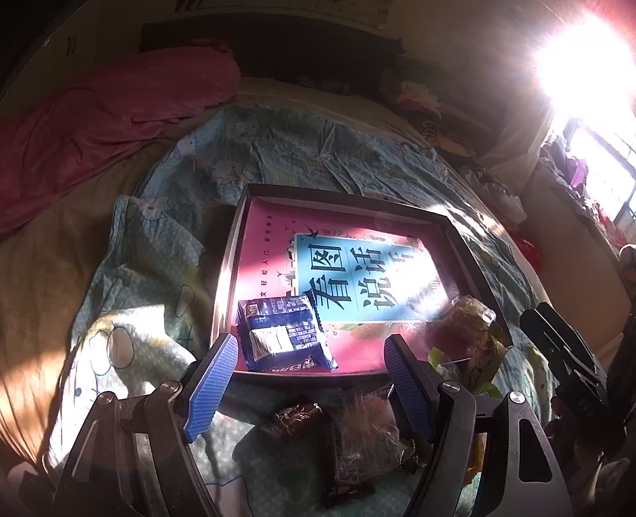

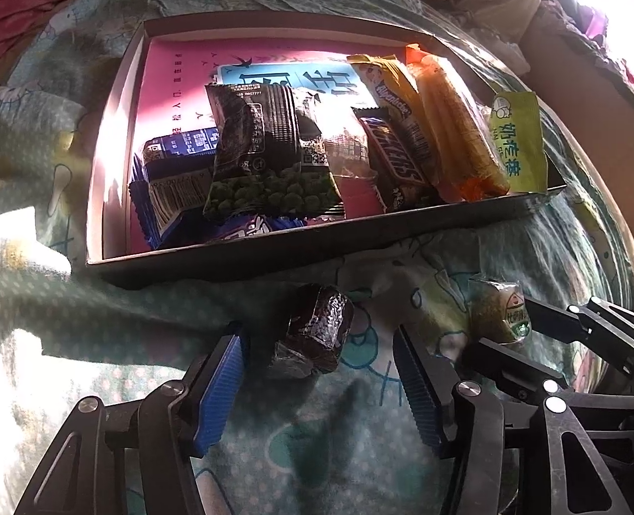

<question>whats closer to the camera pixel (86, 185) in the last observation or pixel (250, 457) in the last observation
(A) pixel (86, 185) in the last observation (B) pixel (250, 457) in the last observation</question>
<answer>B</answer>
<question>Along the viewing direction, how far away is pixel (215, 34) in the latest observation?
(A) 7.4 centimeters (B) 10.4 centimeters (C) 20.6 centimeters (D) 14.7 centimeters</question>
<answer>C</answer>
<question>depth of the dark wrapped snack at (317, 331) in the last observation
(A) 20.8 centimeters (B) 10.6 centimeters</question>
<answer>B</answer>
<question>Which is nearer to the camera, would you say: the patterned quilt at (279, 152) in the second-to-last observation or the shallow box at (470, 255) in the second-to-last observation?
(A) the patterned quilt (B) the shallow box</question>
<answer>B</answer>
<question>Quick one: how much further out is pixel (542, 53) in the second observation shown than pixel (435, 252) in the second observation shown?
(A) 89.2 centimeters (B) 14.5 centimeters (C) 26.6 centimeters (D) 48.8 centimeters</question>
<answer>A</answer>
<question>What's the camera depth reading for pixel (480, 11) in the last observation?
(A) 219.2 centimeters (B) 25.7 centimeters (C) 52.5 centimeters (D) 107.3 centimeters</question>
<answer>D</answer>
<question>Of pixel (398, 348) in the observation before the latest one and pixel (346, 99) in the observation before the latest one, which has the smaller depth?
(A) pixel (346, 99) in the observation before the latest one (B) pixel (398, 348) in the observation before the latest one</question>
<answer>B</answer>
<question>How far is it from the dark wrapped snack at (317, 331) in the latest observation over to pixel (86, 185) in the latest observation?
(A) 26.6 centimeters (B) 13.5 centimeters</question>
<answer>B</answer>
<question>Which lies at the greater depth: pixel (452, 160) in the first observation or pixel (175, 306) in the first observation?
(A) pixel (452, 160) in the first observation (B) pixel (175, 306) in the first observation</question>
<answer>A</answer>
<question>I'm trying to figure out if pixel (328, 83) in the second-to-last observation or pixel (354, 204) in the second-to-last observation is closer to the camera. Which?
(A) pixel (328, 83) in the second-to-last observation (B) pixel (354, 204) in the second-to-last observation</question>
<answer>B</answer>
